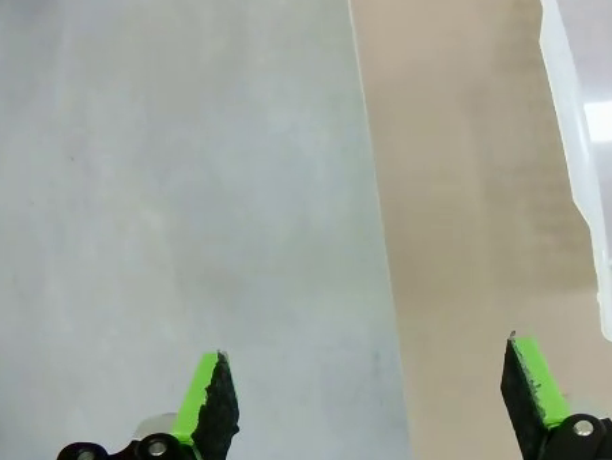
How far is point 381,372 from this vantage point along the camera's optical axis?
1.238 m

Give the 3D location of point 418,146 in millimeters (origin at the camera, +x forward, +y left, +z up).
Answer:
(280, -65, 49)

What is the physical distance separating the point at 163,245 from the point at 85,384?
2.530 ft

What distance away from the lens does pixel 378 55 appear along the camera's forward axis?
0.275 m

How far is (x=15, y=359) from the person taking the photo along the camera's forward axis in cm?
189.2

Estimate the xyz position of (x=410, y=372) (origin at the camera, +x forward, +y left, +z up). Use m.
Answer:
(0.317, -0.068, -0.096)

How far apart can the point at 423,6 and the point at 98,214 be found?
4.685 ft

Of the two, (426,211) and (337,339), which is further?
(337,339)

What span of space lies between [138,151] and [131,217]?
0.200 metres

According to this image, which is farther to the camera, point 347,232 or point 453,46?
point 347,232

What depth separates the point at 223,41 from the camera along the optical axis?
1.196 metres

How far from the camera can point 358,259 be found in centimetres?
119.0

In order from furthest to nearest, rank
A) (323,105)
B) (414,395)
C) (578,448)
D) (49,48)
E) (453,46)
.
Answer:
1. (49,48)
2. (323,105)
3. (414,395)
4. (453,46)
5. (578,448)

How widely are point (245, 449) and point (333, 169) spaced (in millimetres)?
957

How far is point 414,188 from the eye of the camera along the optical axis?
287 mm

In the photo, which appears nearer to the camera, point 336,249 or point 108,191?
point 336,249

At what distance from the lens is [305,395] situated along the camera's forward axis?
1.347 m

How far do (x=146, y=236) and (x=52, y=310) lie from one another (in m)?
0.624

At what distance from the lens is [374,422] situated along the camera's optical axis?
1.283 m

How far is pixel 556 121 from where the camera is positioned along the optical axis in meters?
0.247

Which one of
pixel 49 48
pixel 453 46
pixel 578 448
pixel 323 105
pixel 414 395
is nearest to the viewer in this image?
pixel 578 448

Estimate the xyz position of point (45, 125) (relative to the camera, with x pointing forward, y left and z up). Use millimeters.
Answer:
(1497, 893, 341)

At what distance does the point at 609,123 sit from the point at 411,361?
0.195 m
